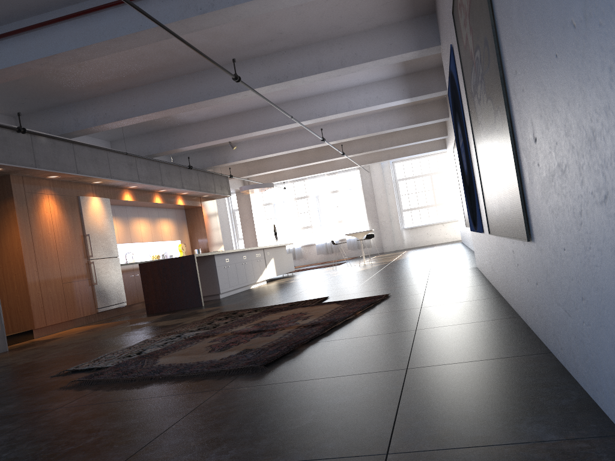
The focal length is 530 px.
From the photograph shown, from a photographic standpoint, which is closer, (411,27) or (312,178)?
(411,27)

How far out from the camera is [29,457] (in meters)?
2.44

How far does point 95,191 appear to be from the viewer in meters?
10.8

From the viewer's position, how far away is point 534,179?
244 centimetres

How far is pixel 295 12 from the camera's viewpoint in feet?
24.0

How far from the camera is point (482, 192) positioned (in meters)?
4.99

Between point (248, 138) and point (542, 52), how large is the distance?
13.3m

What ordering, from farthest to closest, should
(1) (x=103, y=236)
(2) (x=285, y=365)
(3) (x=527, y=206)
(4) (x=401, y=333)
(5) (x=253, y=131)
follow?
1. (5) (x=253, y=131)
2. (1) (x=103, y=236)
3. (4) (x=401, y=333)
4. (2) (x=285, y=365)
5. (3) (x=527, y=206)

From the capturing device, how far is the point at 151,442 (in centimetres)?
236

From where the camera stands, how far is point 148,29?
19.7 feet

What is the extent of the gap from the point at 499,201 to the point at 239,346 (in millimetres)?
2319

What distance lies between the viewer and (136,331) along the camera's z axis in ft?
23.9

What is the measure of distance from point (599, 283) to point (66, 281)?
31.7 ft

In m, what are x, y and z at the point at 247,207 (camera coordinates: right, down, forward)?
(-3.27, -1.34, 20.92)

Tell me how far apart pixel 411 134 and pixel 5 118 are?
1118 centimetres

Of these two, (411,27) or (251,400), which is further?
(411,27)

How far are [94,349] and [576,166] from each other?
18.9 ft

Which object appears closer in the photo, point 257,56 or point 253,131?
point 257,56

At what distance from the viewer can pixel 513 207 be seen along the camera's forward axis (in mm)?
3174

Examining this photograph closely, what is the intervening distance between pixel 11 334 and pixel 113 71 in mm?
4390

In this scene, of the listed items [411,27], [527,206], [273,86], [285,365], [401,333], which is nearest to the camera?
[527,206]

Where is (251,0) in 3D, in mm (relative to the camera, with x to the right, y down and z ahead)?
(-845, -2608, 5733)

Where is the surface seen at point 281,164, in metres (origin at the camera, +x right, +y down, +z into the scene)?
(-1.61, -2.58, 17.73)
